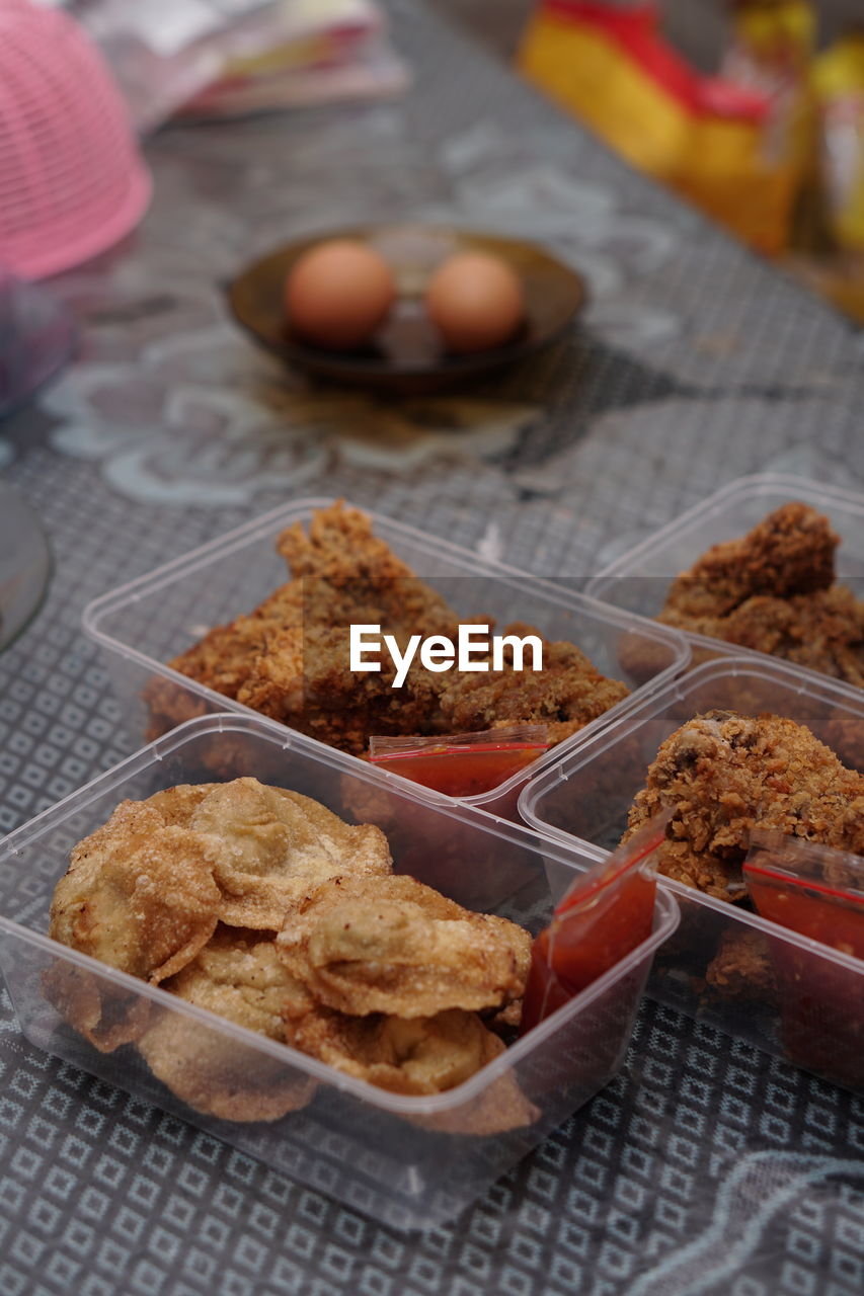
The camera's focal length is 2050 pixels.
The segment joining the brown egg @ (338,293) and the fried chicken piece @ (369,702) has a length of 0.275 m.
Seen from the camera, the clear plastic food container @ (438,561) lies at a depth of 0.743 m.
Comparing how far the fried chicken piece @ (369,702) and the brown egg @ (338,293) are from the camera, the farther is the brown egg.
